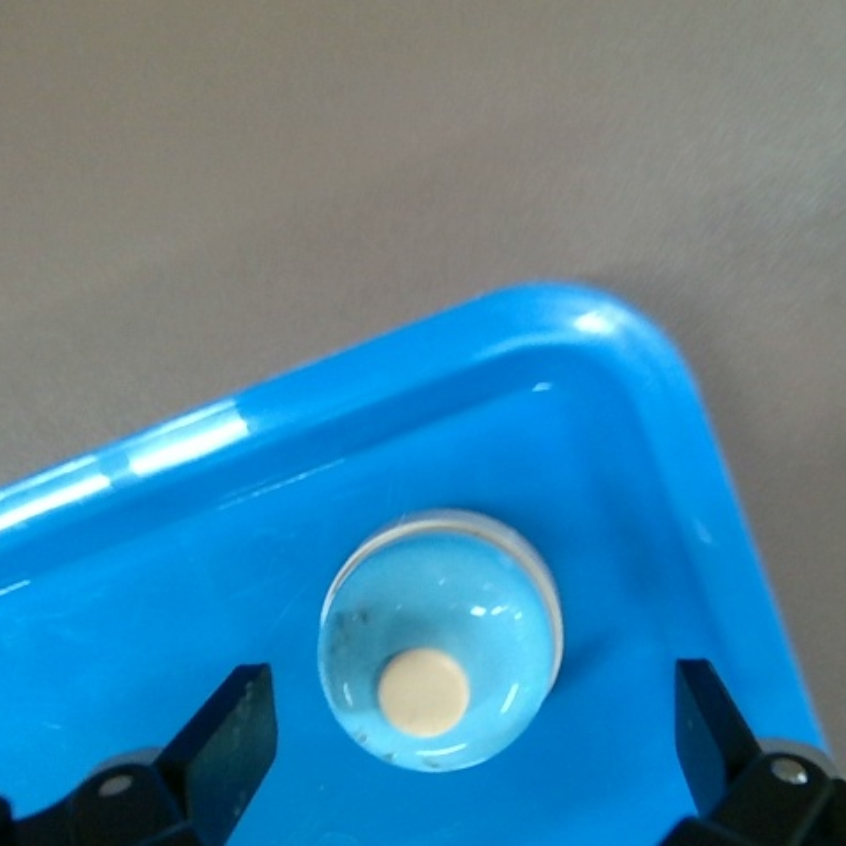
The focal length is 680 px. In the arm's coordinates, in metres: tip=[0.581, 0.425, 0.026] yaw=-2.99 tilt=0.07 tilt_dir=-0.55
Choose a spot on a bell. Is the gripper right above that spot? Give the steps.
Bell: pixel (439, 640)
Where the gripper would land: (473, 674)
Offset right in the picture ≈ -0.006 m
Offset up in the picture ≈ 0.012 m
Picture right, in the arm's axes = (cos(yaw), sin(yaw)) = (cos(-2.99), sin(-2.99)) = (-0.989, -0.151)
Picture up, in the arm's axes = (-sin(yaw), cos(yaw)) = (0.151, -0.989)
Move = offset right × picture right + offset up × picture up = -0.006 × (-0.989, -0.151) + 0.012 × (0.151, -0.989) = (0.008, -0.011) m
Goal = tip + move = (0.581, 0.425) + (0.008, -0.011) = (0.589, 0.414) m
Length of the move = √(0.008² + (-0.011)²) = 0.014 m
Lined up (within 0.02 m)? 0.014 < 0.02, so yes
